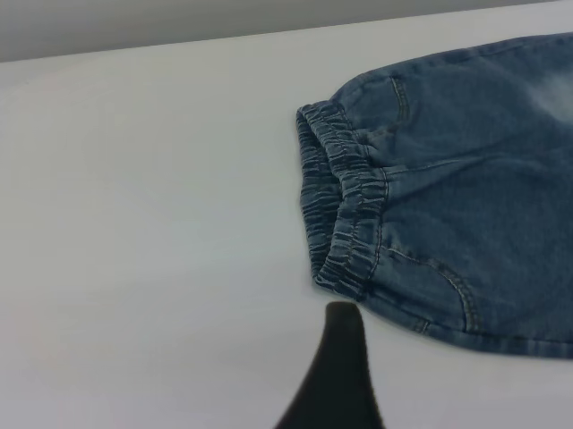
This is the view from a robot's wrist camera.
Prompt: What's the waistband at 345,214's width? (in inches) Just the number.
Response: 3.3

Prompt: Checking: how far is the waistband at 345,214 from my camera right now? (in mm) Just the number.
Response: 524

